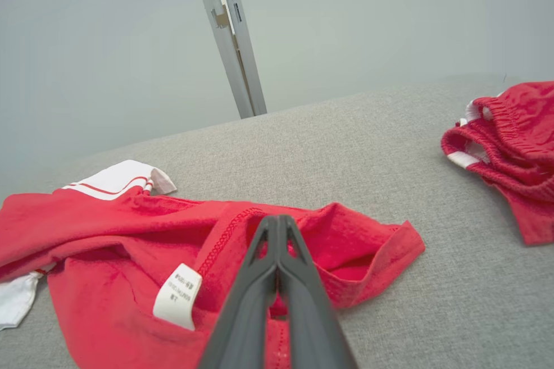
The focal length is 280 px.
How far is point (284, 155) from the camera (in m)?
0.315
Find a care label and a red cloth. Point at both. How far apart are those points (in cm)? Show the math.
Care label: pixel (171, 309), depth ≈ 13.8 cm
Red cloth: pixel (548, 130), depth ≈ 20.0 cm
Gap in the image plane ≈ 28.2 cm
Depth gap = 20.0 - 13.8 = 6.2 cm
Total distance = √(gap in the image plane² + depth gap²) = √(28.2² + 6.2²) = 28.9 cm
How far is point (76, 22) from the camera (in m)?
0.607
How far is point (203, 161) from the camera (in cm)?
34.6
